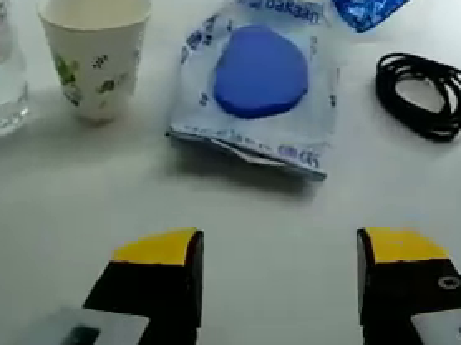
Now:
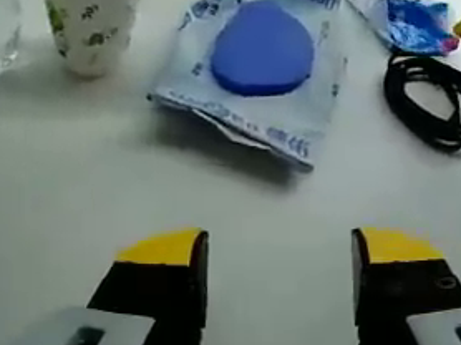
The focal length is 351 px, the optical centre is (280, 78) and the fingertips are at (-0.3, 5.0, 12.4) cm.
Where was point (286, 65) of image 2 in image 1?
[284, 84]
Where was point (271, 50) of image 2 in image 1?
[268, 72]
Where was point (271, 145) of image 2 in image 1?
[284, 161]
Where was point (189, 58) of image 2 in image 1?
[194, 91]
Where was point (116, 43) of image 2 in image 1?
[125, 87]
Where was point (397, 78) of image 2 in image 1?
[387, 80]
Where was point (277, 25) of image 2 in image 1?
[270, 47]
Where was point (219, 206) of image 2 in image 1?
[240, 224]
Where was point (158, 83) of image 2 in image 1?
[172, 119]
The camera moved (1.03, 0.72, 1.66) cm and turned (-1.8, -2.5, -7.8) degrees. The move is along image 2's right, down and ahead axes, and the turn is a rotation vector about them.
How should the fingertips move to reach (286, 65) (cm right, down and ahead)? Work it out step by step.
Same point in image 1: (284, 84)
Lens distortion: small
With the camera's turn undone = (284, 84) rotated by (1.8, 2.5, 7.8) degrees = (299, 75)
Parallax in x = 299 - 286 = 13 px
Pixels from centre = 299 - 280 = 19 px
Depth = (focal length * move right - pixels from centre * move ahead) / parallax = (351 * 1.03 - 19 * 1.66) / 13 = (361.53 - 31.54) / 13 = 329.99 / 13 = 25.4 cm
Right of the camera = (x - centre x) * depth / focal length = (286 - 280) * 25.4 / 351 = 0.4 cm
Down from the camera = (y - centre y) * depth / focal length = (65 - 78) * 25.4 / 351 = -0.9 cm
From the fingertips = (right, down, depth) - fingertips = (0.4, -0.9, 25.4) - (-0.3, 5.0, 12.4) = (0.7, -5.9, 13.0) cm
If I closed now, would that point be between the fingertips? no
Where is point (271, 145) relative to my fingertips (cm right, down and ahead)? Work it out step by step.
Same point in image 1: (284, 161)
Lens distortion: small
With the camera's turn undone = (284, 161) rotated by (1.8, 2.5, 7.8) degrees = (289, 150)
Parallax in x = 289 - 271 = 18 px
Pixels from centre = 289 - 280 = 9 px
Depth = (focal length * move right - pixels from centre * move ahead) / parallax = (351 * 1.03 - 9 * 1.66) / 18 = (361.53 - 14.94) / 18 = 346.59 / 18 = 19.3 cm
Right of the camera = (x - centre x) * depth / focal length = (271 - 280) * 19.3 / 351 = -0.5 cm
Down from the camera = (y - centre y) * depth / focal length = (145 - 78) * 19.3 / 351 = 3.7 cm
From the fingertips = (right, down, depth) - fingertips = (-0.5, 3.7, 19.3) - (-0.3, 5.0, 12.4) = (-0.2, -1.3, 6.9) cm
If I closed now, would that point be between the fingertips? no
